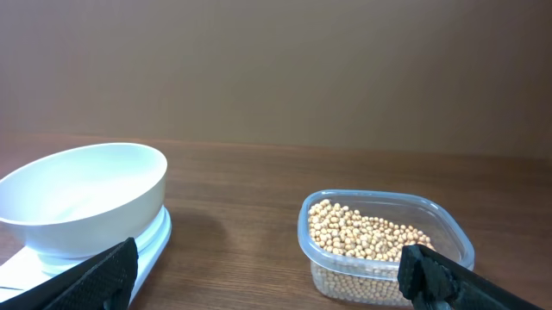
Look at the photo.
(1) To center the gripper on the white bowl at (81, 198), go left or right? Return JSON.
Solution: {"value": "left"}
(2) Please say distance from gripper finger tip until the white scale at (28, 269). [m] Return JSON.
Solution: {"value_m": 0.326}
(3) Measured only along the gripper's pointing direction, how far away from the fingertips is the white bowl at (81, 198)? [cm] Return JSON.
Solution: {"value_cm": 22.6}
